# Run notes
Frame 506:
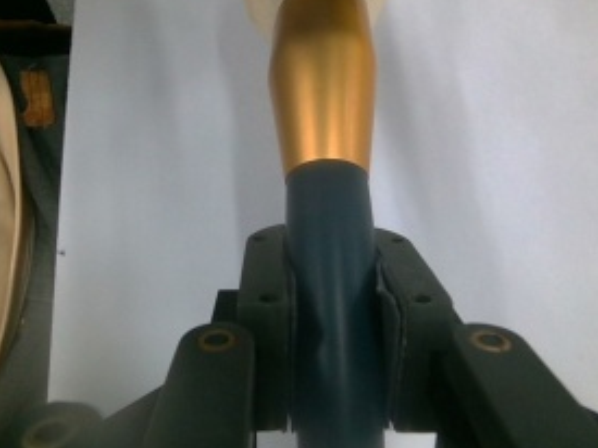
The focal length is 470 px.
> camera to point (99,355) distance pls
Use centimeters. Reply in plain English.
The estimated depth of point (99,355) from the camera is 16.1 centimeters.
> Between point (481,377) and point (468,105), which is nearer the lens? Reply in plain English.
In the comparison between point (468,105) and point (481,377), the closer to the camera is point (481,377).
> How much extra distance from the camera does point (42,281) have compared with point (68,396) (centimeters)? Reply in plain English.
Taking point (68,396) as the reference, point (42,281) is farther away by 11.1 centimeters.
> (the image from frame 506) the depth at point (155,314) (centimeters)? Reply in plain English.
The camera is separated from point (155,314) by 16.5 centimeters.
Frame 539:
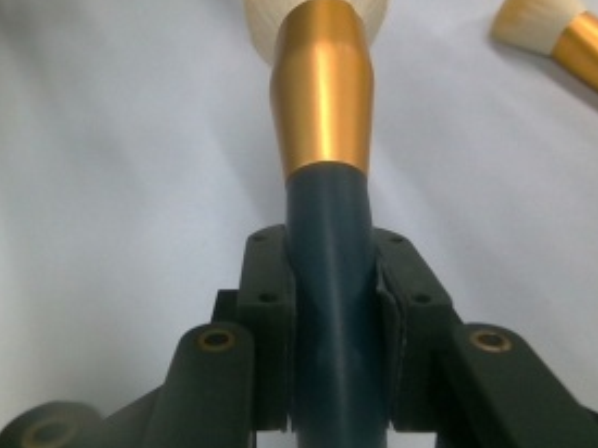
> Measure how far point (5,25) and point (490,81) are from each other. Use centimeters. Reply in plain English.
Measured point to point, point (5,25) and point (490,81) are 25.0 centimeters apart.
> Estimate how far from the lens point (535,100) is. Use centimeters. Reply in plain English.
Looking through the camera, point (535,100) is about 19.8 centimeters away.
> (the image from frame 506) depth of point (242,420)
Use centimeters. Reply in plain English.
From the lens, point (242,420) is about 5.3 centimeters away.
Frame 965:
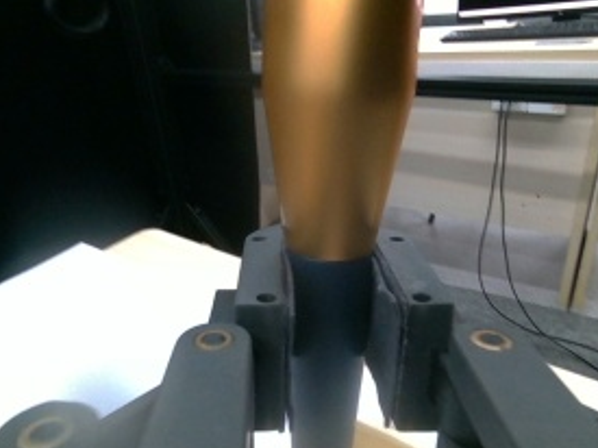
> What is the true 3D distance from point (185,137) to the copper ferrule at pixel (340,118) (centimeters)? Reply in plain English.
Point (185,137) and the copper ferrule at pixel (340,118) sit about 148.6 centimeters from each other.
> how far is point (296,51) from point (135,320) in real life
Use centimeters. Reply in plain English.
A string stretched from point (135,320) to point (296,51) would measure 42.7 centimeters.
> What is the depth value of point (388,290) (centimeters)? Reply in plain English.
The depth of point (388,290) is 8.1 centimeters.
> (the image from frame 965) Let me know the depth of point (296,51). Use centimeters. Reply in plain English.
From the lens, point (296,51) is about 6.6 centimeters away.
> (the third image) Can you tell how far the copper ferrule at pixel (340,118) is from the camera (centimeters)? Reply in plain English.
The copper ferrule at pixel (340,118) sits 7.0 centimeters from the camera.
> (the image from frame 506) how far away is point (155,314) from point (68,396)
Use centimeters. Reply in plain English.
The distance of point (68,396) from point (155,314) is about 4.0 centimeters.
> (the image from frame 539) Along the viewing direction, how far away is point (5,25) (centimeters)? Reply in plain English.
Looking through the camera, point (5,25) is about 25.2 centimeters away.
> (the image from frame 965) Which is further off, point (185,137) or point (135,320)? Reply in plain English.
Looking at point (185,137) and point (135,320), the one further back is point (185,137).
